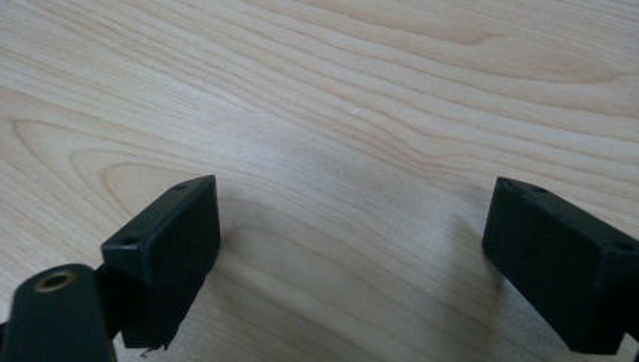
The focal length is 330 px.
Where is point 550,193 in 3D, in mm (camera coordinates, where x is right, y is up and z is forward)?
(56, -3, 79)

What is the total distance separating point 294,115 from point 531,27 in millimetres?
117

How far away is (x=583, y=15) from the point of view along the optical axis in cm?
15.2

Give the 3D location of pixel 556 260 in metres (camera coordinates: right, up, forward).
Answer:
(0.050, -0.017, 0.069)

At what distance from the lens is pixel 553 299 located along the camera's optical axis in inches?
2.76

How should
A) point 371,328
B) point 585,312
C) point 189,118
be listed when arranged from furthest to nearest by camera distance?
point 189,118 > point 371,328 > point 585,312

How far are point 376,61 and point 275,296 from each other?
0.333ft

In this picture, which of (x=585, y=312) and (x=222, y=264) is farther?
(x=222, y=264)

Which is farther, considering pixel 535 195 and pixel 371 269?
pixel 371 269

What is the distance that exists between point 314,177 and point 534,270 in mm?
67

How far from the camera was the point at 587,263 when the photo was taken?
0.062m

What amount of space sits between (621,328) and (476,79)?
100 millimetres

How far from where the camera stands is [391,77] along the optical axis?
0.134 metres

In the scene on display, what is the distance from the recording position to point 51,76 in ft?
0.444

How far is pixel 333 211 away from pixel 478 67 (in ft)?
0.295

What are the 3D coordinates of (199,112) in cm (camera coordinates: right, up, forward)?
(-4.6, 2.6, 12.6)

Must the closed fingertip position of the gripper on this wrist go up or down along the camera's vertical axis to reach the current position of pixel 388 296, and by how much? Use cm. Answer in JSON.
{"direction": "down", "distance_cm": 2.8}

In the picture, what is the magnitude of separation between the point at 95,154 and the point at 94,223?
0.090ft

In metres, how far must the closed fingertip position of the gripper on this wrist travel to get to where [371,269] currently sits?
0.025

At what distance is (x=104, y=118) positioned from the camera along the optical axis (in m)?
0.125

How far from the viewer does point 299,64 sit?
13.8 centimetres

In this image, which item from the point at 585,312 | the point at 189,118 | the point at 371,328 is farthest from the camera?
the point at 189,118

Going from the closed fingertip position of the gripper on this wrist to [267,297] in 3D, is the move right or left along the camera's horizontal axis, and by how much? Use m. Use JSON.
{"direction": "left", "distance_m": 0.024}

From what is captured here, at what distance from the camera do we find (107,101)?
0.129 meters

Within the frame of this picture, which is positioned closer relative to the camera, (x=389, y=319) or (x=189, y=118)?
(x=389, y=319)

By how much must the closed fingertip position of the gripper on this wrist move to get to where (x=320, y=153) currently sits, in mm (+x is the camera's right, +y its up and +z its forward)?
(-8, 16, 5)

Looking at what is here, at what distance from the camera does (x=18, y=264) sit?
3.92 inches
